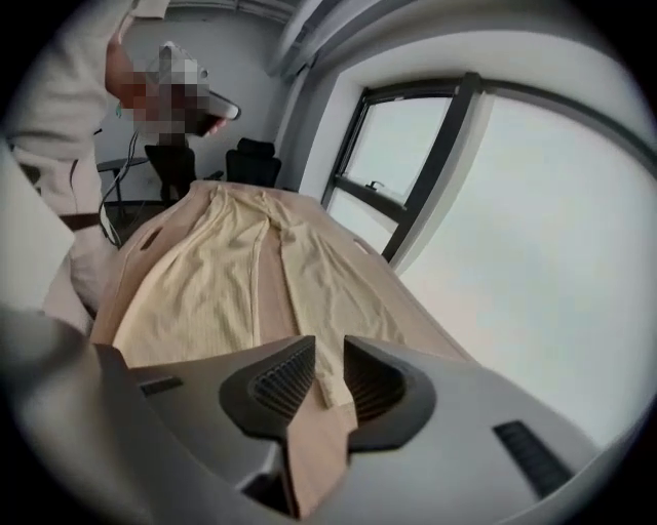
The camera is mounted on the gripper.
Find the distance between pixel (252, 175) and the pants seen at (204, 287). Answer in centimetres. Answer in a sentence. It's about 137.5 cm.
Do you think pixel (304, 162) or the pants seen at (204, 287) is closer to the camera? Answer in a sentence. That would be the pants seen at (204, 287).
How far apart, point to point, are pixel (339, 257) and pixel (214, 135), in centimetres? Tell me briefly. roughly 214.7 cm
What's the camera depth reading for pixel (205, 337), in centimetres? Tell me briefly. 16.2 cm or so.
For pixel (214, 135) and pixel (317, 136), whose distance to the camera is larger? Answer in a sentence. I think pixel (214, 135).
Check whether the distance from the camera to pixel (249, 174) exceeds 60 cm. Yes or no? Yes
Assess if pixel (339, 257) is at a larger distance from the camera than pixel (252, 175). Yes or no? No
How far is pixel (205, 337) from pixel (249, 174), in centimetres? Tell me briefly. Just about 146.8 cm.
